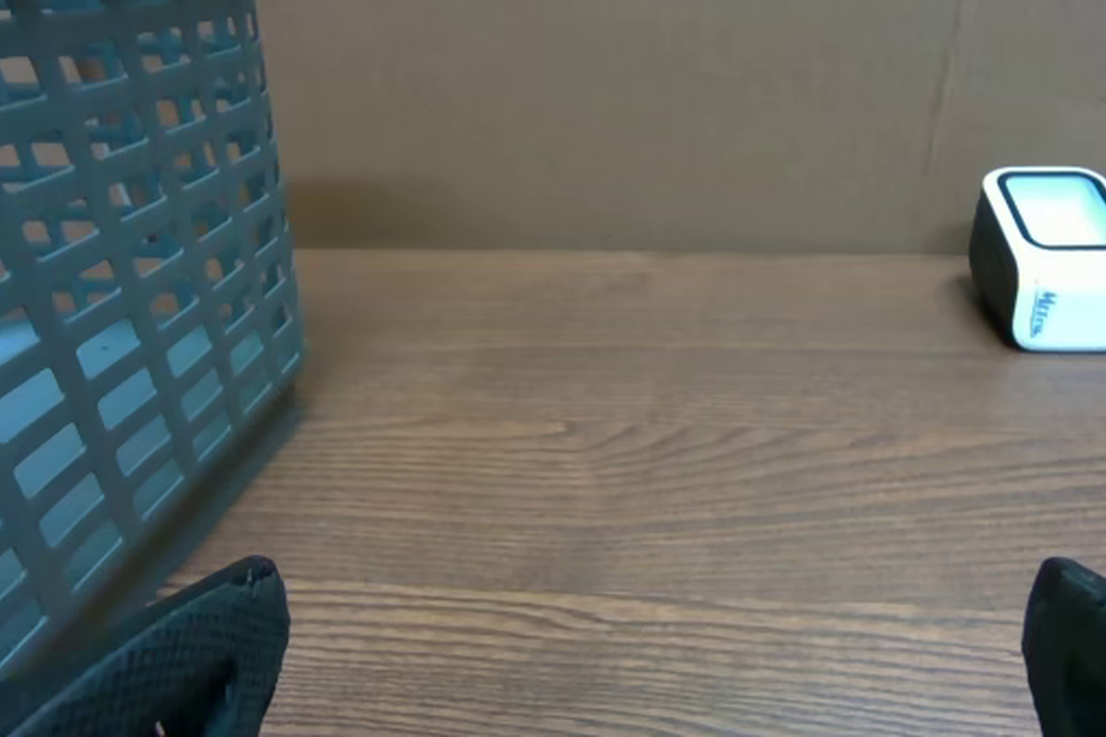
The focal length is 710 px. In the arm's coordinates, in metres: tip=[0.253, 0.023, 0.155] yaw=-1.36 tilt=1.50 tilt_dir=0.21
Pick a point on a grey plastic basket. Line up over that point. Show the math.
Grey plastic basket: at (98, 282)
Where the gripper would land: below the picture
Offset right in the picture ≈ -0.199 m
Offset up in the picture ≈ 0.166 m
Picture right, in the arm's axes = (cos(yaw), sin(yaw)) = (cos(-1.36), sin(-1.36)) = (0.209, -0.978)
Picture up, in the arm's axes = (-sin(yaw), cos(yaw)) = (0.978, 0.209)
Move = offset right × picture right + offset up × picture up = -0.199 × (0.209, -0.978) + 0.166 × (0.978, 0.209) = (0.121, 0.229) m
Goal = tip + move = (0.253, 0.023) + (0.121, 0.229) = (0.374, 0.252) m
Length of the move = √(0.121² + 0.229²) = 0.259 m
Lined up before the move (within 0.02 m)? 0.259 ≥ 0.02, so no
